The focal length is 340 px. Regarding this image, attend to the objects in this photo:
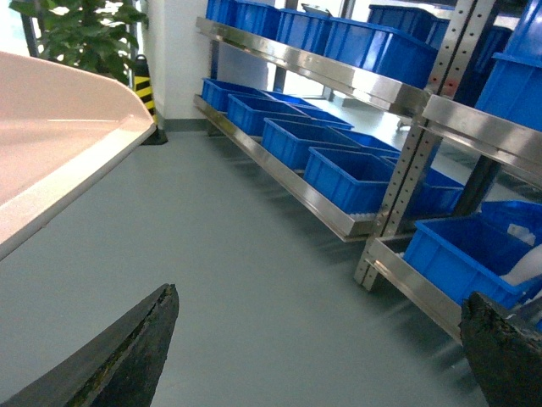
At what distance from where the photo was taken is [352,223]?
4.667 feet

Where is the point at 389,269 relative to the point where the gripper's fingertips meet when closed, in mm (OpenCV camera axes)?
(420, 201, 1178)

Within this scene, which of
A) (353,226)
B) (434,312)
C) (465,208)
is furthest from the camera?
(465,208)

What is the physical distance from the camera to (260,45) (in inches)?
72.66

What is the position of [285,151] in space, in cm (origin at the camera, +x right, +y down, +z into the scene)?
(4.9, -31.5, 181.2)

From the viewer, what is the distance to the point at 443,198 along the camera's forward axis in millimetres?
1793

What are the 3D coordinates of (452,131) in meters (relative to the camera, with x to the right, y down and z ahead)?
(0.535, -0.239, 1.025)

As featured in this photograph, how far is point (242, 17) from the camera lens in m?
2.009

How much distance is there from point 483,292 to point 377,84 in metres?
0.768

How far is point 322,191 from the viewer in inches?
62.90

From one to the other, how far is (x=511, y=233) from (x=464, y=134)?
2.275ft

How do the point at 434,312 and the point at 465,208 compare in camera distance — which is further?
the point at 465,208

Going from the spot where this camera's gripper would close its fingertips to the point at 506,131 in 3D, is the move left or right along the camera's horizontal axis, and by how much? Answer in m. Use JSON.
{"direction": "right", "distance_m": 0.595}

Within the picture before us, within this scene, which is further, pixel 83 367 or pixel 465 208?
pixel 465 208

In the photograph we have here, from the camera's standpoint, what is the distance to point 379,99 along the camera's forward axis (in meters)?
1.213

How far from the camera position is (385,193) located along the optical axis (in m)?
1.407

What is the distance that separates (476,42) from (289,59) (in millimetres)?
845

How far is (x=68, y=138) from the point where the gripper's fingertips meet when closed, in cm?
22.8

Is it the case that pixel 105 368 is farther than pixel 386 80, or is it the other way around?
pixel 386 80

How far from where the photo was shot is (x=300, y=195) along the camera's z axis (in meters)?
1.694

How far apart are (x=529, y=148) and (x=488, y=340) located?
973 mm

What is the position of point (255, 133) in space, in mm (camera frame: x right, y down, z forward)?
(-133, -482, 2129)

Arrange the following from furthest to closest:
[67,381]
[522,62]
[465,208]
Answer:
[465,208] > [522,62] > [67,381]

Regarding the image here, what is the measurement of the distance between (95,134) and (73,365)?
0.730 feet

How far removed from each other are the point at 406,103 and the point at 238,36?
4.253 feet

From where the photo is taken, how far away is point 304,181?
5.474 feet

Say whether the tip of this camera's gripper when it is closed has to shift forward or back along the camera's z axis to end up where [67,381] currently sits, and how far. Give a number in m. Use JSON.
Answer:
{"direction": "back", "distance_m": 0.035}
